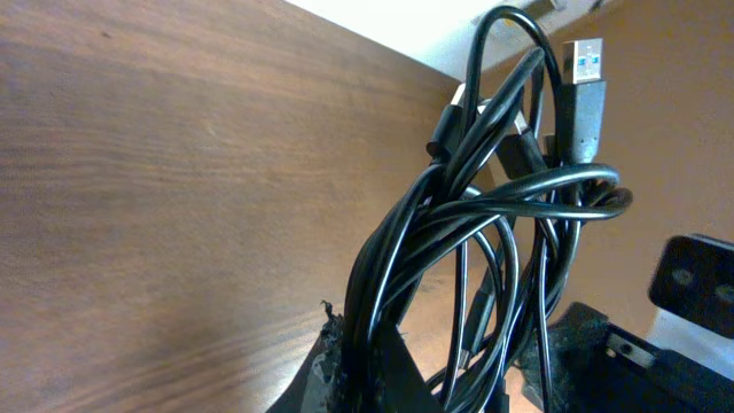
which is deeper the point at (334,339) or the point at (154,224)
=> The point at (154,224).
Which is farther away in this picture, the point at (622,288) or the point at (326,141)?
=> The point at (622,288).
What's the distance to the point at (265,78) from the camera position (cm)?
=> Approximately 41.7 cm.
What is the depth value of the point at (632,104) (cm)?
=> Approximately 73.8 cm.
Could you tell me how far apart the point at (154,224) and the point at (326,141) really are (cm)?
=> Approximately 23.2 cm.
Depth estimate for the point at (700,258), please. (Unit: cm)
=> Approximately 19.0 cm.
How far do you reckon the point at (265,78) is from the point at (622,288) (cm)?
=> Approximately 79.9 cm.
